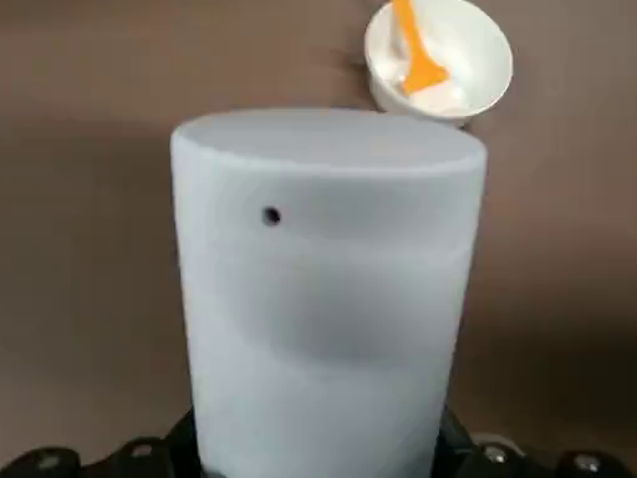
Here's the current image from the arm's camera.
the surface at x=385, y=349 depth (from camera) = 9 centimeters
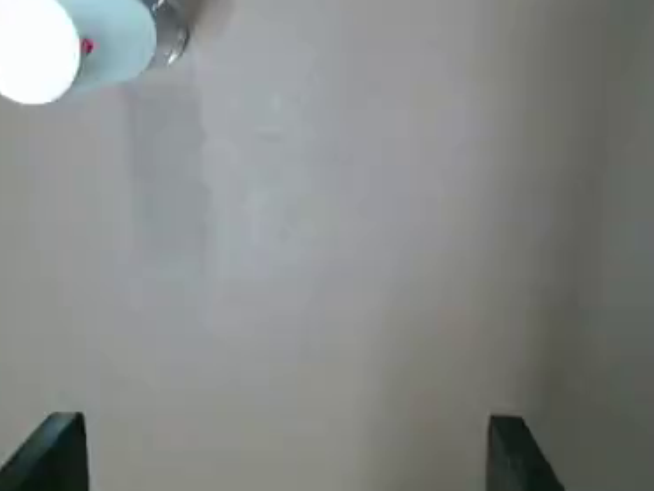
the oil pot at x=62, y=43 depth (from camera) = 34 centimeters
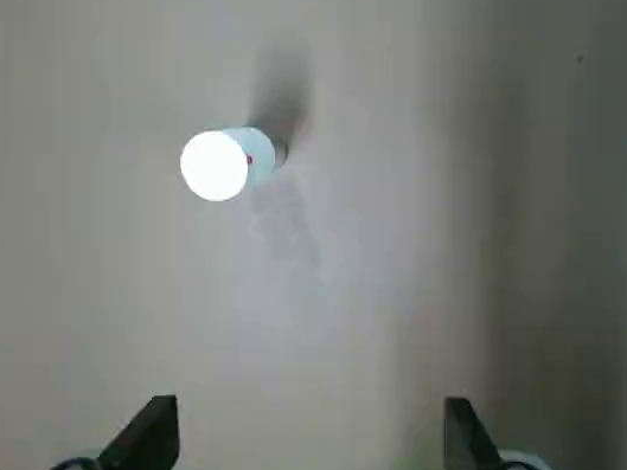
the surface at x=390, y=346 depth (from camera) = 62 centimeters
